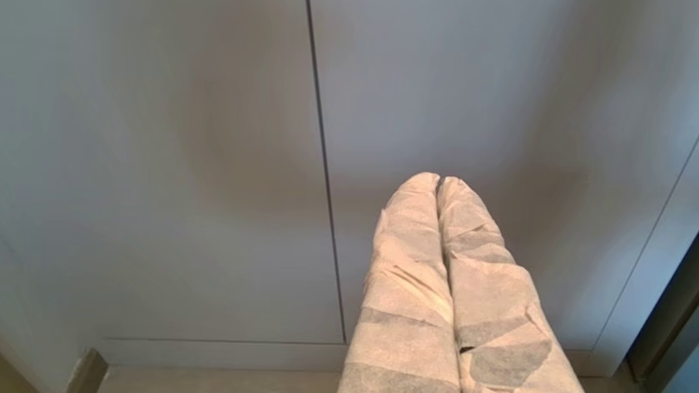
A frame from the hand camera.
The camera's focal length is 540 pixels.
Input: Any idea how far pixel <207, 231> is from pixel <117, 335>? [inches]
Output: 14.7
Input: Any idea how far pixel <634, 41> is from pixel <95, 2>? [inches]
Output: 21.7
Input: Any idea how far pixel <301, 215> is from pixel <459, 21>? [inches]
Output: 13.6
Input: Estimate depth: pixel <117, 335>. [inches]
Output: 40.3
